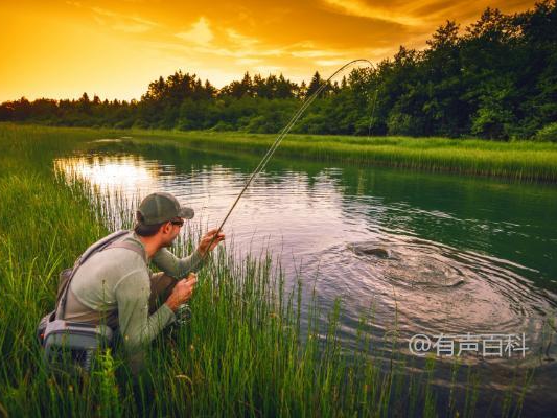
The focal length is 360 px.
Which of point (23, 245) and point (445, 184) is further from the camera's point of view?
point (445, 184)

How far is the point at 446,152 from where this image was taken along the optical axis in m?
26.9

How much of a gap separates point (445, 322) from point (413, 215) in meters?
7.54

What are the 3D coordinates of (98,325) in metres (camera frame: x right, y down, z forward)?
(-1.30, 0.84, 2.57)

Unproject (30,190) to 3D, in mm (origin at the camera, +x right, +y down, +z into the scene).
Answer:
(-5536, -409, 7895)

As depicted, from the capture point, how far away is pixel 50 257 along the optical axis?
4199mm

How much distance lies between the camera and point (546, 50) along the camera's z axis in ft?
129

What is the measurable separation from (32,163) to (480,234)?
51.0 feet

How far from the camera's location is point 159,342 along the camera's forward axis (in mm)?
3027

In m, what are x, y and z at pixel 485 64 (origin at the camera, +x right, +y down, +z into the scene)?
(26.03, -18.23, 45.74)

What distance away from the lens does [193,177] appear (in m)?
19.8

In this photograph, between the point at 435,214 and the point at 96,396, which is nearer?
the point at 96,396

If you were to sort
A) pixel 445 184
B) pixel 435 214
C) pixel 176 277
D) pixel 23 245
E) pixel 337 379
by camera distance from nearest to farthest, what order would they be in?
pixel 337 379, pixel 176 277, pixel 23 245, pixel 435 214, pixel 445 184

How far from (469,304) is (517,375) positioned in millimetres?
1666

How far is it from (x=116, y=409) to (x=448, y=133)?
2085 inches

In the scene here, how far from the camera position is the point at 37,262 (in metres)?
4.45

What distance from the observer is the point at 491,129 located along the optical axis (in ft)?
143

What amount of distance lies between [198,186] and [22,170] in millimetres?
7111

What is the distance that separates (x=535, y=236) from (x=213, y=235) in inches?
407

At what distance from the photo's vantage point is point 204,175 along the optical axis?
20613mm

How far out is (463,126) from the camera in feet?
159

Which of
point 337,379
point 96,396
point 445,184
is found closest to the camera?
point 96,396

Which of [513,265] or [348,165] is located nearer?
[513,265]
